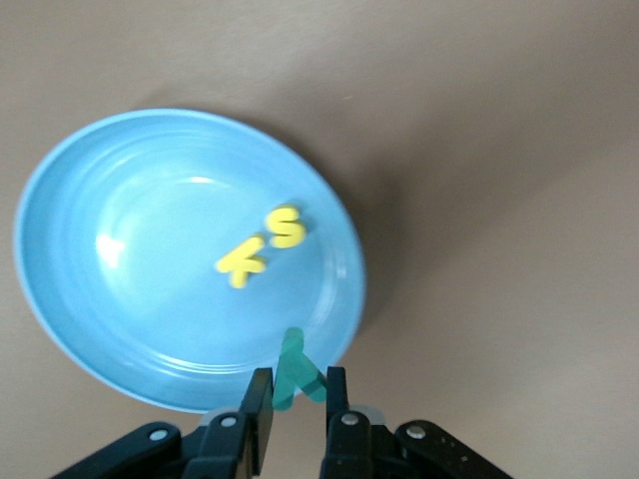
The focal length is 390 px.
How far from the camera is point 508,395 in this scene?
0.931 feet

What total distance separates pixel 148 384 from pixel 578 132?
30.7 centimetres

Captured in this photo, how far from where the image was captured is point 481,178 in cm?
22.3

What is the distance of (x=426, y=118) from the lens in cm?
21.0

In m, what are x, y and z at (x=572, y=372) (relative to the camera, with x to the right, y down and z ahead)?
(0.180, 0.093, 0.276)

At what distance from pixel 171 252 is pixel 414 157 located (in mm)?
155

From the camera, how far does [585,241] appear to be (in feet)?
0.78

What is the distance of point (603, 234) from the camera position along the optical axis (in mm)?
235

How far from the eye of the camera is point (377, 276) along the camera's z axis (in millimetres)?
247

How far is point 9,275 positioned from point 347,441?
10.01 inches

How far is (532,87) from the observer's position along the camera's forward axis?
20.4cm

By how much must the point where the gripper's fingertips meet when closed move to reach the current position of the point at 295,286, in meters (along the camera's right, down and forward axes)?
(-0.007, -0.035, 0.078)

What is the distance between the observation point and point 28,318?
259 mm

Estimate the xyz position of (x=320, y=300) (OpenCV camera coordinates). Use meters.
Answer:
(-0.001, 0.036, 0.243)

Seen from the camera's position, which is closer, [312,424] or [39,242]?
[39,242]

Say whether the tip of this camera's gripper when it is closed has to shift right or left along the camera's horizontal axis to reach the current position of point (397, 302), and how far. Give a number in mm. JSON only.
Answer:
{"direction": "right", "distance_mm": 60}

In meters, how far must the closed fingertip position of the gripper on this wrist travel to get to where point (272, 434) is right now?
0.16

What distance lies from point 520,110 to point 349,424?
0.19 metres

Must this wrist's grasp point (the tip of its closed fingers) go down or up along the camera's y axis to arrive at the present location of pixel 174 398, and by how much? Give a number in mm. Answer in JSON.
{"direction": "down", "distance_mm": 43}

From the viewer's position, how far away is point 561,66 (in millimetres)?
200

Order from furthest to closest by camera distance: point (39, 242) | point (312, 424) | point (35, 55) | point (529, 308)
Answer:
point (312, 424) > point (529, 308) > point (39, 242) > point (35, 55)

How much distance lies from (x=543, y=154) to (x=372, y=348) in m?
0.16

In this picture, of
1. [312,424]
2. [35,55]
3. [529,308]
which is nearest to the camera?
[35,55]

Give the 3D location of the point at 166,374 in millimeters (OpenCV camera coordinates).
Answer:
(-106, 89, 262)

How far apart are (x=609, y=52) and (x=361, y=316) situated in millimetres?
200

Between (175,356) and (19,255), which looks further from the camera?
(175,356)
